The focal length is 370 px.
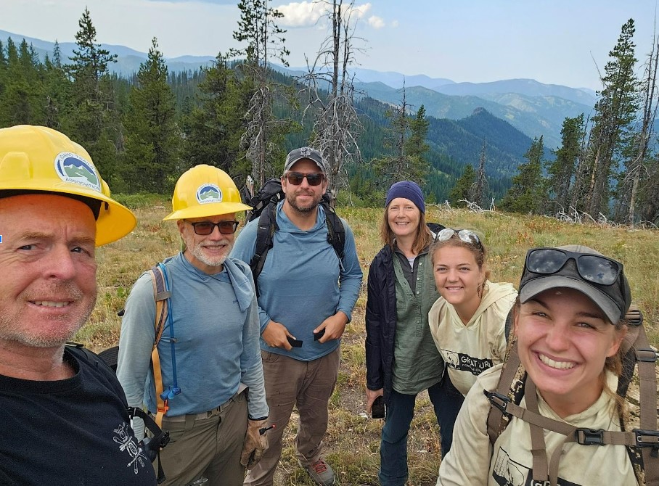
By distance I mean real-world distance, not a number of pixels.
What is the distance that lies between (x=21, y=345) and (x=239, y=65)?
2329 cm

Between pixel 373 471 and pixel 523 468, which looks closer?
pixel 523 468

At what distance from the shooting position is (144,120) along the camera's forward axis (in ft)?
95.9

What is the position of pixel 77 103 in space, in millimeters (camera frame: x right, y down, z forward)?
(-24982, -13839, 36219)

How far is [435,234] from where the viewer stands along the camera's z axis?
9.42 feet

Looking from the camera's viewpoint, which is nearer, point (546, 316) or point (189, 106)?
point (546, 316)

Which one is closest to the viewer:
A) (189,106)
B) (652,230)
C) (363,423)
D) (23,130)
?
(23,130)

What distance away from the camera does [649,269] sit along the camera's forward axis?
7.61 metres

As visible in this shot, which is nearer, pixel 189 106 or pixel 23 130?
pixel 23 130

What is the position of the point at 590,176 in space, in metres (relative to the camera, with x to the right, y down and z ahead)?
(22.47, -5.72, 31.48)

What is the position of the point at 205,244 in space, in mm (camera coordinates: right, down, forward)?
(-722, 6, 2135)

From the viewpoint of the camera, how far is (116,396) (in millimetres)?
1415

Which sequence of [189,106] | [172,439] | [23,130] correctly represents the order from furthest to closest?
[189,106]
[172,439]
[23,130]

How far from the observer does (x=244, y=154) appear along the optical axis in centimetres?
2453

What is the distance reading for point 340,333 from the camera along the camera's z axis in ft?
9.65

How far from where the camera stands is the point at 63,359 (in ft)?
4.44

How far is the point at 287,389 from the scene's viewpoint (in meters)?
2.90

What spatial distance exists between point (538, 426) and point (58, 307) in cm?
171

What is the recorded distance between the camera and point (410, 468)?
319 centimetres

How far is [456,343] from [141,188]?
1339 inches

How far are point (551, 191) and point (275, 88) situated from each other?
3473cm

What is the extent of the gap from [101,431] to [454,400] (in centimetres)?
225

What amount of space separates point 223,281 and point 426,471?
8.08 ft
